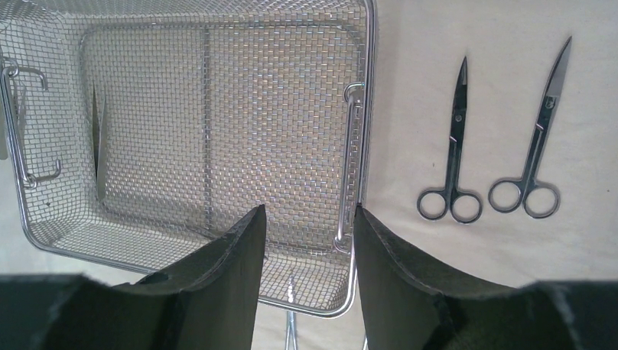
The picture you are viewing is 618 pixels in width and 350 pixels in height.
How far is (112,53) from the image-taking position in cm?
34.8

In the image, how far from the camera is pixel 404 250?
9.3 centimetres

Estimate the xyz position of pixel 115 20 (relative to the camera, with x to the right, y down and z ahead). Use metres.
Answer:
(-0.200, -0.160, 0.339)

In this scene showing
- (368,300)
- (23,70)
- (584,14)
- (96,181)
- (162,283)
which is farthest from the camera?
(96,181)

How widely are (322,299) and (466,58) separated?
22.9cm

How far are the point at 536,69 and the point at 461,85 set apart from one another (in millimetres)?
52

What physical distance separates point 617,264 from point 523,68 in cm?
17.1

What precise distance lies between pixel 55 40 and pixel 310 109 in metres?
0.283

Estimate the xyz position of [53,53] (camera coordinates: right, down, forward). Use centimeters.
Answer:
(-26.8, -12.8, 34.5)

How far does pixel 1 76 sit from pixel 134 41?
120 millimetres

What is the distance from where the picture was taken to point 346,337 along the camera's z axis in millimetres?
338

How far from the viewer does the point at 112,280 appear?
1.380ft

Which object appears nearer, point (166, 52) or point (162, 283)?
point (162, 283)

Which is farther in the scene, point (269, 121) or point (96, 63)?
point (96, 63)

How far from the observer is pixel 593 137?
0.241 m

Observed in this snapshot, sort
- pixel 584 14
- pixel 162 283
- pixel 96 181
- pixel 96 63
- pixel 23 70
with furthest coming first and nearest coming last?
pixel 96 181 → pixel 96 63 → pixel 23 70 → pixel 584 14 → pixel 162 283

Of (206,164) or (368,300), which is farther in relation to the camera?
(206,164)

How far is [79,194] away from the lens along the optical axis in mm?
390

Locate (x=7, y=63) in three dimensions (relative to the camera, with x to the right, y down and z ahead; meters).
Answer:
(-0.283, -0.105, 0.310)

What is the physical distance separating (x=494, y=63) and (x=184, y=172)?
1.001ft

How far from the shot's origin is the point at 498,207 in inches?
10.64

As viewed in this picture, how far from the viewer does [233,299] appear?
3.35 inches

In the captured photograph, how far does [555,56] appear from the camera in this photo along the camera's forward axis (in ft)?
0.779
